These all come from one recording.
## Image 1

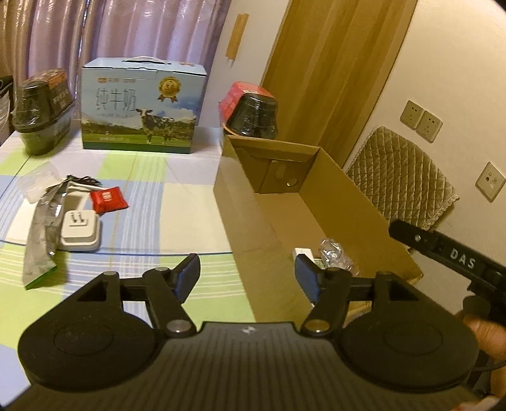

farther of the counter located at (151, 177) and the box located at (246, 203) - The counter
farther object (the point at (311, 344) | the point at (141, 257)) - The point at (141, 257)
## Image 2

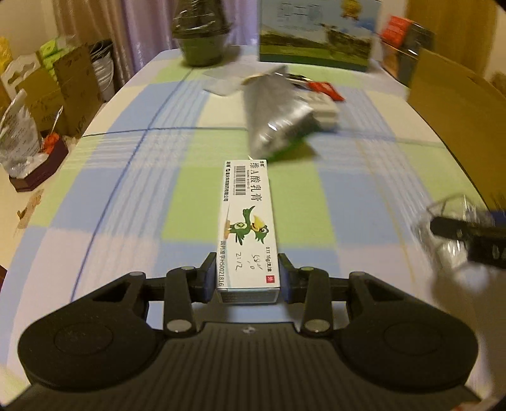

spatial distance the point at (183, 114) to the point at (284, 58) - 30.4 cm
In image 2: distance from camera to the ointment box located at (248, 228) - 15.8 cm
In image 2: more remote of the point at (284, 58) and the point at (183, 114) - The point at (284, 58)
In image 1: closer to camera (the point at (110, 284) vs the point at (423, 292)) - The point at (110, 284)
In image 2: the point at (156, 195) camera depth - 22.6 cm
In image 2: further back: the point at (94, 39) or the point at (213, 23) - The point at (94, 39)
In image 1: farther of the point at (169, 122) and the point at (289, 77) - The point at (289, 77)
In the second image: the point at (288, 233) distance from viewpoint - 19.8 cm
